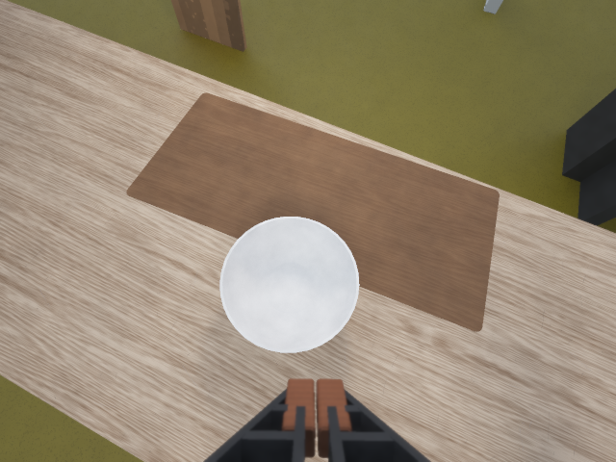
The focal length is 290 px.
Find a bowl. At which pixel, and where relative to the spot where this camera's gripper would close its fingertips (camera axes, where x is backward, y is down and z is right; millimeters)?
[289,284], offset (-298, 22, -27)

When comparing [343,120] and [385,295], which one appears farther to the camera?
[343,120]

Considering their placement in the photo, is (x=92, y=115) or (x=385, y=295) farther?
(x=92, y=115)

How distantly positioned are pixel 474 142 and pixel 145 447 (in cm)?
180.5

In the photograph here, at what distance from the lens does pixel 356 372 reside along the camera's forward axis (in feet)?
1.151

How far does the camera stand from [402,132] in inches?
62.48

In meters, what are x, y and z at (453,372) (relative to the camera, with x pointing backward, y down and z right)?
(-0.356, 0.171, 0.177)

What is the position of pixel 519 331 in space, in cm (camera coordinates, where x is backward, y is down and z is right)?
(-38.0, 13.0, 27.4)

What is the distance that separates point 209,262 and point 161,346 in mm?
114

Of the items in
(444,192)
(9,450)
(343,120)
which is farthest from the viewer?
(343,120)

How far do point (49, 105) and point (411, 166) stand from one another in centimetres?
61.7

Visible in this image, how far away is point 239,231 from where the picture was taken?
1.372 feet

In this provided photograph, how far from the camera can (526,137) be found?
1617mm

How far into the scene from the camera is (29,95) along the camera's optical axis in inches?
19.82

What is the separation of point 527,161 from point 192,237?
178.2 cm

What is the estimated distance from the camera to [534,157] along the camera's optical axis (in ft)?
5.117

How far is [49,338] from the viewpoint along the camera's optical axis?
0.350 m

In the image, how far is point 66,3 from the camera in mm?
1902
